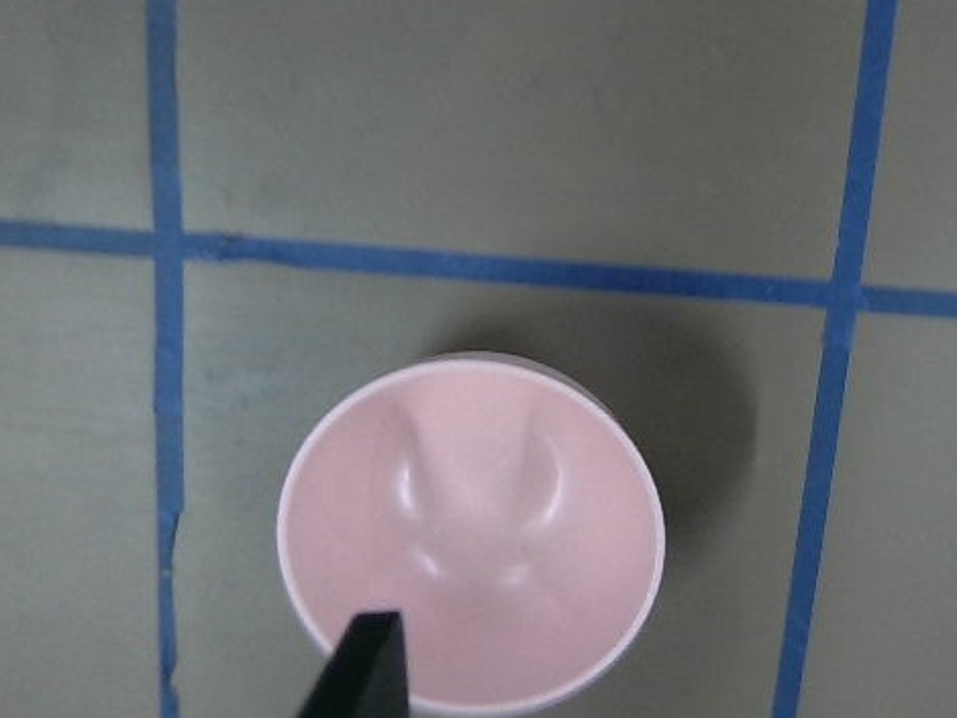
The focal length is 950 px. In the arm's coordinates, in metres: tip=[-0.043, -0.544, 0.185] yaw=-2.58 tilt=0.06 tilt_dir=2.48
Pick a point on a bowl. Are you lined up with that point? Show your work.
Bowl: pixel (472, 494)
Where the gripper would land: (644, 368)
Gap right in the picture ≈ -0.064 m
Gap up in the picture ≈ -0.046 m
Picture right, in the arm's axes = (cos(yaw), sin(yaw)) = (cos(-2.58), sin(-2.58)) = (-0.846, -0.533)
Picture up, in the arm's axes = (-sin(yaw), cos(yaw)) = (0.533, -0.846)
Move = gap right × picture right + gap up × picture up = -0.064 × (-0.846, -0.533) + (-0.046) × (0.533, -0.846) = (0.030, 0.073) m
Target = tip + move = (-0.043, -0.544) + (0.030, 0.073) = (-0.013, -0.471) m
Length of the move = √(0.030² + 0.073²) = 0.079 m
Lined up (within 0.02 m)? 0.079 ≥ 0.02, so no
